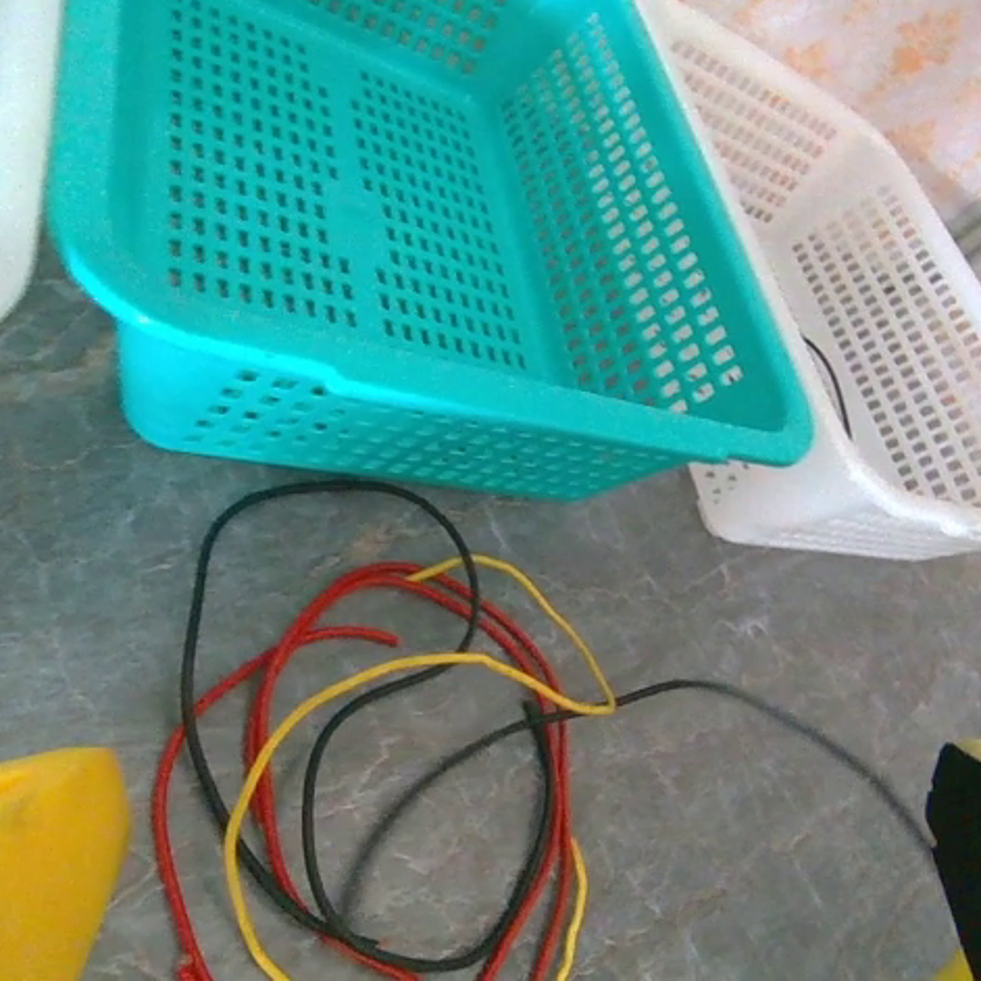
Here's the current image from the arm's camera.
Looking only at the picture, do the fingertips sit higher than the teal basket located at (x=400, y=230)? no
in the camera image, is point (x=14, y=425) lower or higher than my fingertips higher
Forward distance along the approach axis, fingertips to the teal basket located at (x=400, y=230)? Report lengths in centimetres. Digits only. 34.2
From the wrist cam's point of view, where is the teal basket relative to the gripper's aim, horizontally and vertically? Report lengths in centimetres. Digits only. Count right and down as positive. (-6.1, -0.9)
